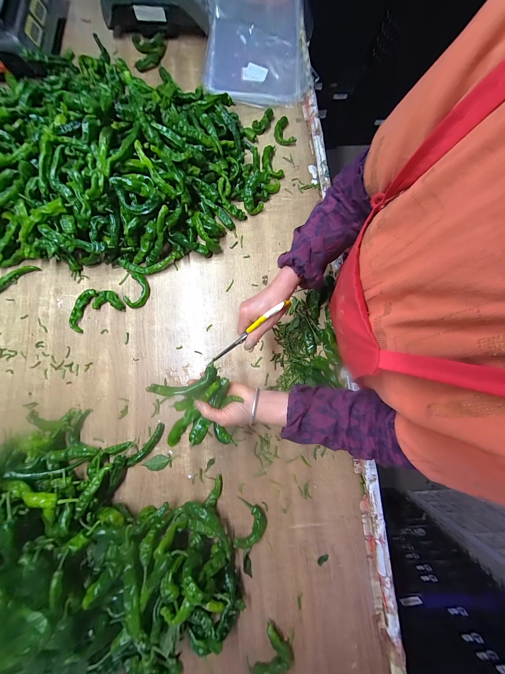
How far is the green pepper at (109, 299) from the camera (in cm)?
55.2
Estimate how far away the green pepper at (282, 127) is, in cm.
63.3
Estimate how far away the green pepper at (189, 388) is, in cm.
38.6
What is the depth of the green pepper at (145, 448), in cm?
49.4
